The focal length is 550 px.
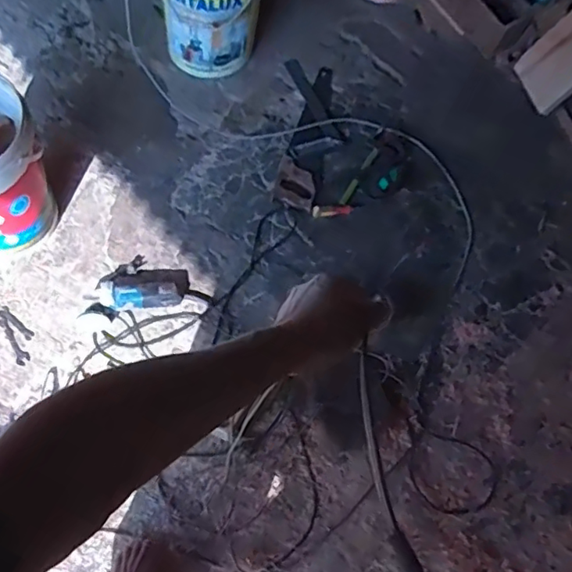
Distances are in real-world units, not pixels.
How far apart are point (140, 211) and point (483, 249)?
0.948m

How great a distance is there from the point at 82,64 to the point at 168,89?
0.286m

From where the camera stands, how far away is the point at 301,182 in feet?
5.461

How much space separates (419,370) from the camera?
4.793 ft

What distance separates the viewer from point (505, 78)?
1.938m

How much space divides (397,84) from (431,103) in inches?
4.90

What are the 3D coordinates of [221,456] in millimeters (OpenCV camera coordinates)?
(-152, 408, 1256)

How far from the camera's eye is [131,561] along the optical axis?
3.673ft

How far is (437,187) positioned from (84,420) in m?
1.555

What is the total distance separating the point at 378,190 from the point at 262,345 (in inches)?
52.94

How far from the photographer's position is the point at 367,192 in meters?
1.694

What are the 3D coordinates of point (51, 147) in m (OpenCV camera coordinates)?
(-0.697, -0.402, 1.640)

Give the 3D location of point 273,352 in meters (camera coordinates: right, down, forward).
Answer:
(-0.011, 0.052, 0.423)

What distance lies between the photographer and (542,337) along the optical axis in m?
1.544

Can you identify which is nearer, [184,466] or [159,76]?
[184,466]

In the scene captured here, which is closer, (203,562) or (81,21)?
(203,562)

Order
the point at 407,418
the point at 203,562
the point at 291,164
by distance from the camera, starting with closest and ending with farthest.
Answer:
1. the point at 203,562
2. the point at 407,418
3. the point at 291,164

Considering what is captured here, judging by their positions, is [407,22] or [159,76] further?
[407,22]

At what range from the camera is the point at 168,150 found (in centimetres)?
169.1

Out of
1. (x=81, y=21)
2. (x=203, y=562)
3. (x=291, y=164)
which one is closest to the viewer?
(x=203, y=562)

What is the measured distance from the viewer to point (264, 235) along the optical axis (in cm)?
159.4

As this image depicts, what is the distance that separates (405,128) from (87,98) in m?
0.955

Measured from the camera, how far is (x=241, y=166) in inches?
67.15
